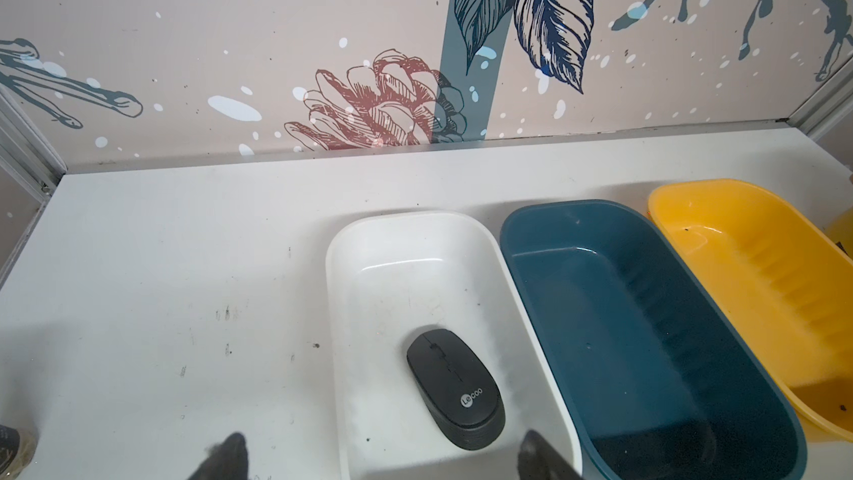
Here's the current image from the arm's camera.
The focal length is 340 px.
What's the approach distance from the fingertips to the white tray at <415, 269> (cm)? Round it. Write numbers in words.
twenty-seven centimetres
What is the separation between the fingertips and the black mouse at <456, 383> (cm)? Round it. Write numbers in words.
twenty centimetres
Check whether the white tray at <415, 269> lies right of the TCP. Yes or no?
yes
